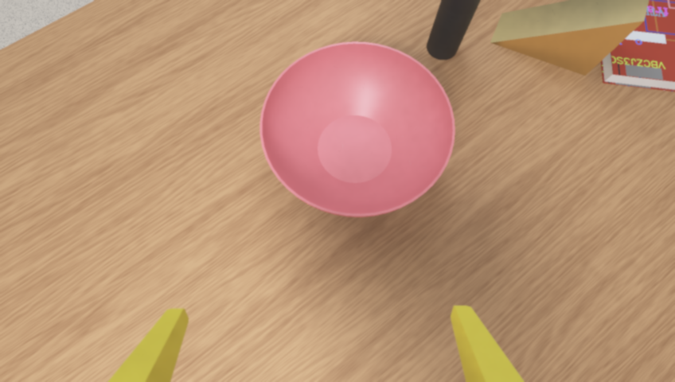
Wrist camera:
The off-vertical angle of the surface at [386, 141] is 88 degrees.
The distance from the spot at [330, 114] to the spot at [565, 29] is 9.7 in.
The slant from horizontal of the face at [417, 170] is 45 degrees.
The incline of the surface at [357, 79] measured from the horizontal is 44 degrees.
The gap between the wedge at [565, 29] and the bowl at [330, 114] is 5.1 in.
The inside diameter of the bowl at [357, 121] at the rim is 6.4 in.
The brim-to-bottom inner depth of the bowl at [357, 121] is 2.1 in.
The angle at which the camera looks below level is 72 degrees.
